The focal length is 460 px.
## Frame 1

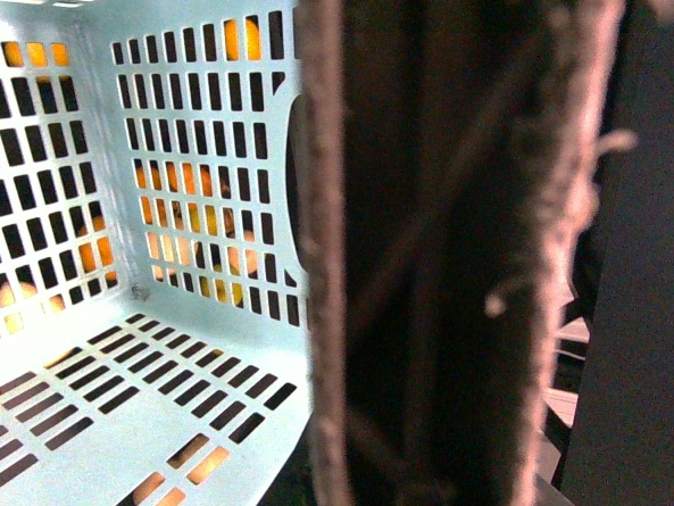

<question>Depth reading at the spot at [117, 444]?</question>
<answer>About 23.7 cm.</answer>
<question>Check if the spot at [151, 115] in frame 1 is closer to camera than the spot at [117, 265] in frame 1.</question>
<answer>Yes.</answer>
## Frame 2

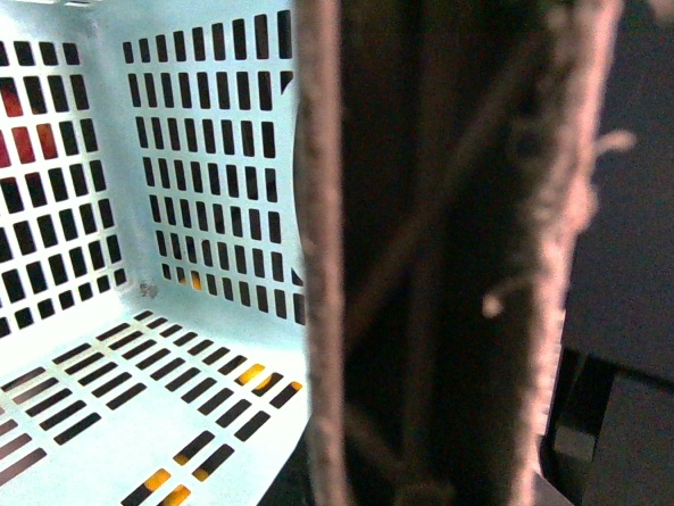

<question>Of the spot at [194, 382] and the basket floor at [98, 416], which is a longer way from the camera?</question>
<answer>The spot at [194, 382].</answer>
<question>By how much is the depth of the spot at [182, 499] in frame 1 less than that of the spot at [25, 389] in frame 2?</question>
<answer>5.7 cm.</answer>
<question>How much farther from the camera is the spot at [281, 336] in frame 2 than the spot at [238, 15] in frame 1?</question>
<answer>4.5 cm.</answer>
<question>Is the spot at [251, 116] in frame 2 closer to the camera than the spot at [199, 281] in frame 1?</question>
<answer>Yes.</answer>
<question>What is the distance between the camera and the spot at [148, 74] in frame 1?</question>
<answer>About 27.0 cm.</answer>
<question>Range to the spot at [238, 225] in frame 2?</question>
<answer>About 29.9 cm.</answer>
